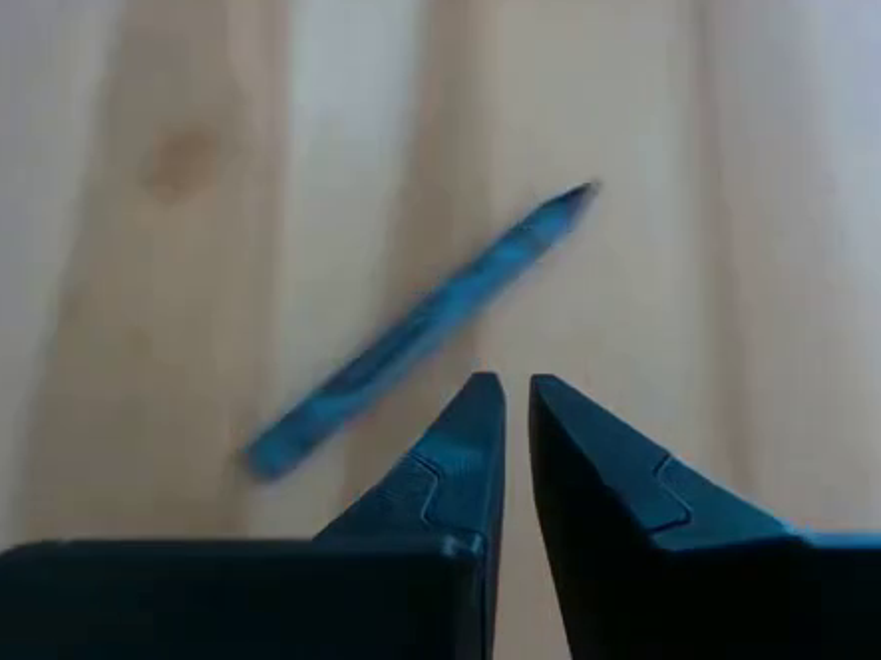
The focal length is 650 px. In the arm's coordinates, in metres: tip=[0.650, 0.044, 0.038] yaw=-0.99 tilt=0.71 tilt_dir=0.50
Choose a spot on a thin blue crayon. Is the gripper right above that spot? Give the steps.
Thin blue crayon: at (422, 329)
Where the gripper would land: (529, 412)
Offset right in the picture ≈ -0.019 m
Offset up in the picture ≈ 0.013 m
Picture right, in the arm's axes = (cos(yaw), sin(yaw)) = (cos(-0.99), sin(-0.99)) = (0.549, -0.836)
Picture up, in the arm's axes = (-sin(yaw), cos(yaw)) = (0.836, 0.549)
Move = offset right · picture right + offset up · picture up = -0.019 · (0.549, -0.836) + 0.013 · (0.836, 0.549) = (0.000, 0.023) m
New position = tip + move = (0.650, 0.044) + (0.000, 0.023) = (0.650, 0.067) m
Distance to move = √(0.000² + 0.023²) = 0.023 m
Lined up (within 0.02 m)? 0.023 ≥ 0.02, so no
